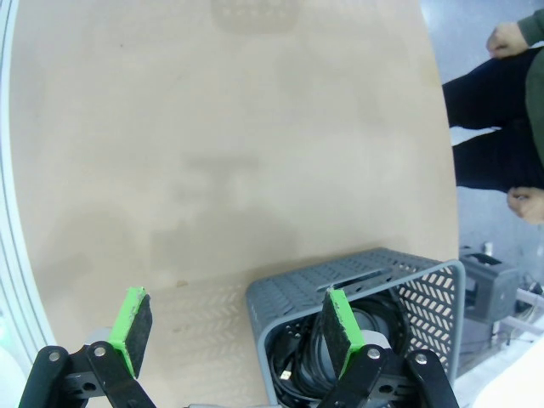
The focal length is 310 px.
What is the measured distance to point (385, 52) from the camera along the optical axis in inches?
14.38

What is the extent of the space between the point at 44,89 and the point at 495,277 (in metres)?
1.600

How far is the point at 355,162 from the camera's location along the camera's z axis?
369 millimetres

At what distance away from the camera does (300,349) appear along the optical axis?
1.161 ft

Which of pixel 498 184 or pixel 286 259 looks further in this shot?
pixel 498 184

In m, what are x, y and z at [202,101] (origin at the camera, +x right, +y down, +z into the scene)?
(-0.077, -0.121, 0.320)

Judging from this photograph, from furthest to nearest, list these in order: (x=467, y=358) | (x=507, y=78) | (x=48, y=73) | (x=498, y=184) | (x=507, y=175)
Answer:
(x=467, y=358) > (x=498, y=184) > (x=507, y=175) > (x=507, y=78) > (x=48, y=73)

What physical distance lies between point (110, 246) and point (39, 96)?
0.664 ft

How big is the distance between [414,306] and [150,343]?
337mm

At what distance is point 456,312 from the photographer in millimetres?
286

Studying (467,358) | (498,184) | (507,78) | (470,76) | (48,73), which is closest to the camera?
(48,73)

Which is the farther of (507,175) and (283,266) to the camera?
(507,175)

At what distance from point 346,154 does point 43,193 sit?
1.198 ft

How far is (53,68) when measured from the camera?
0.890 ft

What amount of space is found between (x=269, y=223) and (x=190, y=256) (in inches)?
3.78

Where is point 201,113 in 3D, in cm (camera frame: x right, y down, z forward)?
(-7.7, -10.7, 32.1)

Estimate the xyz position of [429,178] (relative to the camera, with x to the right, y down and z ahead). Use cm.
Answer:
(22.4, -4.6, 39.9)

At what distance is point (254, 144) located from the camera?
0.338 metres

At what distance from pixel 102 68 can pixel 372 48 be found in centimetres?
34.1

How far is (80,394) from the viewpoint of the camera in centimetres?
7.7

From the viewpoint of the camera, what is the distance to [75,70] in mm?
279

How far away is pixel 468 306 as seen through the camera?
132.4 cm
